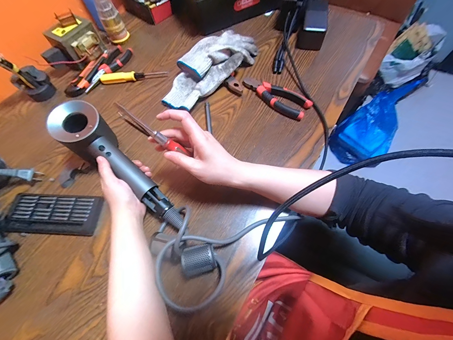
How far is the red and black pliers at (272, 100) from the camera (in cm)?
46.3
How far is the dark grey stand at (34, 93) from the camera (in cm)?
48.7
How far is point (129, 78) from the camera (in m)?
0.504
